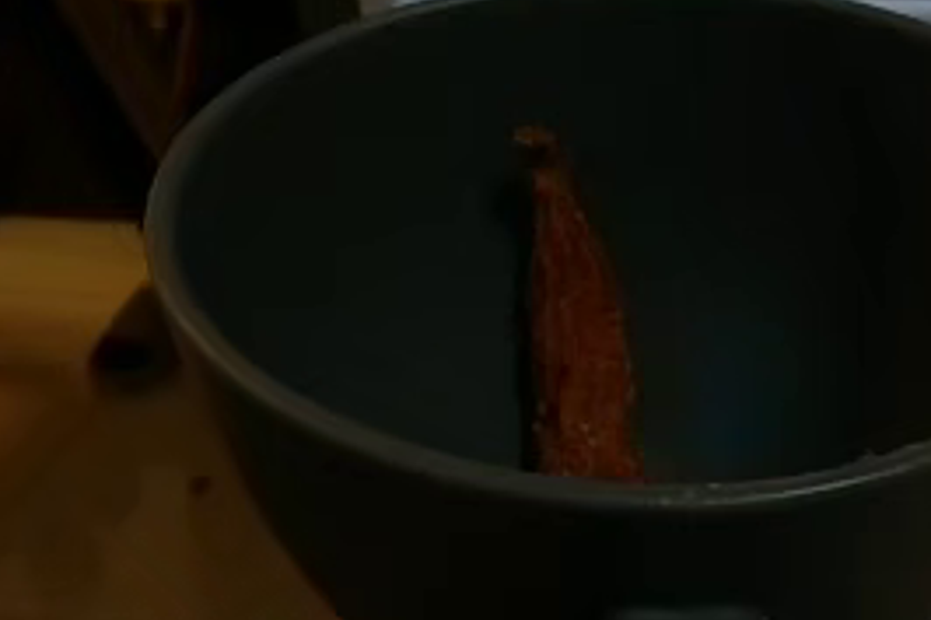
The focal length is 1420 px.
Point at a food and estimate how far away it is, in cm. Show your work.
Pixel: (579, 345)
Edges: (528, 307), (619, 302)
Apparent size = sqrt((619 - 528)**2 + (307 - 302)**2) = 91 px
Real size ~ 1.1 cm
Distance from the camera = focal length * real size / apparent size = 1420 * 1.1 / 91 = 17.2 cm
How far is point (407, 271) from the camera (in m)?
0.175
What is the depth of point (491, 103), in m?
0.175
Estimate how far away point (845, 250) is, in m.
0.181
